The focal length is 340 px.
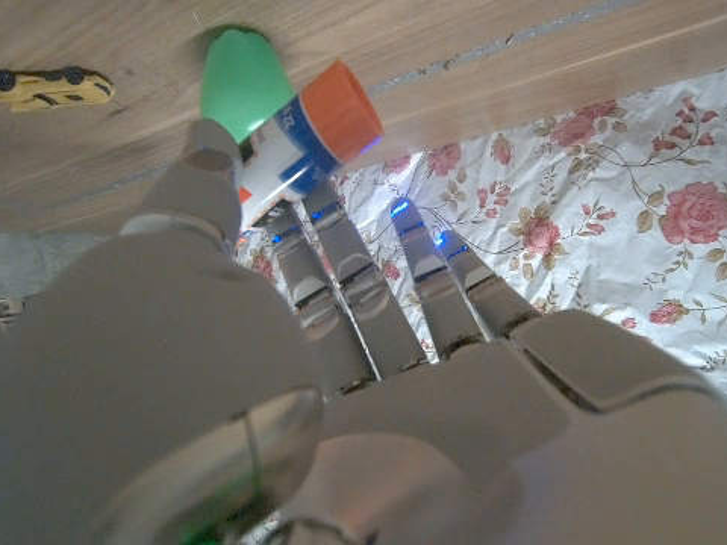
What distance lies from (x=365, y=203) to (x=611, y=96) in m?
0.419

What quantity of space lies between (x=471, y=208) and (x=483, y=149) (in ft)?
0.302

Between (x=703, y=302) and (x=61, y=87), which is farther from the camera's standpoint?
(x=703, y=302)

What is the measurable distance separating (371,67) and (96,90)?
21.7cm

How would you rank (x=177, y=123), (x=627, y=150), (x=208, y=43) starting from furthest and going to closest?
(x=627, y=150) → (x=177, y=123) → (x=208, y=43)

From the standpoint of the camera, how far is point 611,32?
11.93 inches

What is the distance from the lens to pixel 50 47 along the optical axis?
0.254 meters

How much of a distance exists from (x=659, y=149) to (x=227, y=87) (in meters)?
0.544

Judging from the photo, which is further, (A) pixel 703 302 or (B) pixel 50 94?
(A) pixel 703 302

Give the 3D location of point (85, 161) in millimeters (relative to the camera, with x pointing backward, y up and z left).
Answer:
(-452, 122, 328)

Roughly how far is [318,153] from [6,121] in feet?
1.250

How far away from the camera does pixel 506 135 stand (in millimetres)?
538

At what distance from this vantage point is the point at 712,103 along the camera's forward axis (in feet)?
1.376

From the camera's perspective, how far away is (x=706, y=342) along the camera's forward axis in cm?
41.2

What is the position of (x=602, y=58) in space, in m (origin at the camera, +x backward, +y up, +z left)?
(-0.347, 0.215, -0.261)

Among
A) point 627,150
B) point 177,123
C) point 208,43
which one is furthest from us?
point 627,150

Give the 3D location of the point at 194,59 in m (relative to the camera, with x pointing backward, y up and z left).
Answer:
(-0.281, 0.150, 0.127)

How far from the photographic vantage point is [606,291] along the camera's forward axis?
0.466 meters

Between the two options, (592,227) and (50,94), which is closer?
(50,94)

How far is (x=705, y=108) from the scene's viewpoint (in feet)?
1.385

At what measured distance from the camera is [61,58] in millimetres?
264

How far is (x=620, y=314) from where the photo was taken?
457 mm

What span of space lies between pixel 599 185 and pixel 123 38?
1.808 feet
